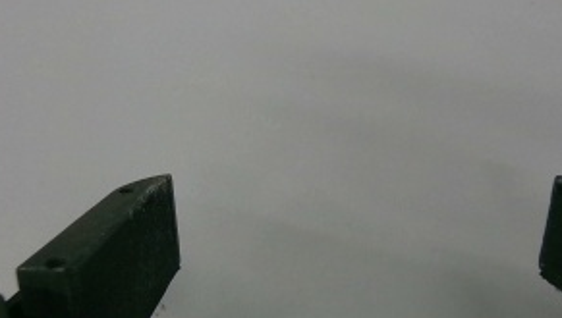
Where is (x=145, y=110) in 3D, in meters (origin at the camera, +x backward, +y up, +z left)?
(-0.155, 0.017, 0.048)

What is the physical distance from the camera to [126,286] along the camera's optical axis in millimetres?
74

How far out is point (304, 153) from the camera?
139 mm

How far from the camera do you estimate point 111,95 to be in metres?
0.160

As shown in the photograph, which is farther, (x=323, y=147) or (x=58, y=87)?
(x=58, y=87)

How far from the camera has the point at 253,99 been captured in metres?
0.153

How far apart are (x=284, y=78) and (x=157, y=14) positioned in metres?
0.066

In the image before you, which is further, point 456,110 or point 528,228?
point 456,110

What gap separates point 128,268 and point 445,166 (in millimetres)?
99

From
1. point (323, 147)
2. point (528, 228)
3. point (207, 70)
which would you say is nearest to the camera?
point (528, 228)

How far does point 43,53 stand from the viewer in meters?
0.175

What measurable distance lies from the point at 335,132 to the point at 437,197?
40mm

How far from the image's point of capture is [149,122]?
0.498 feet

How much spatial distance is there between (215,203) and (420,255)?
6.4 cm

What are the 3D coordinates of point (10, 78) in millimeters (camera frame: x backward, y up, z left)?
(-169, 31, 102)

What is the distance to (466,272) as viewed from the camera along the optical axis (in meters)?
0.113

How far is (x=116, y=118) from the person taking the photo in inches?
6.07

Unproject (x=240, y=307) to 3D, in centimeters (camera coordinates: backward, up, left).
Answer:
(-11.5, -4.1, 1.1)

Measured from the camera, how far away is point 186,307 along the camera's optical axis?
0.117 metres

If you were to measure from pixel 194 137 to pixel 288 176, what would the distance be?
3.6 centimetres

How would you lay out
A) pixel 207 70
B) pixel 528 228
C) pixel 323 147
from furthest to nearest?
pixel 207 70, pixel 323 147, pixel 528 228

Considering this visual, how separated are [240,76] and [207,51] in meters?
0.020

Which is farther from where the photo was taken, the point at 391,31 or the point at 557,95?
the point at 391,31
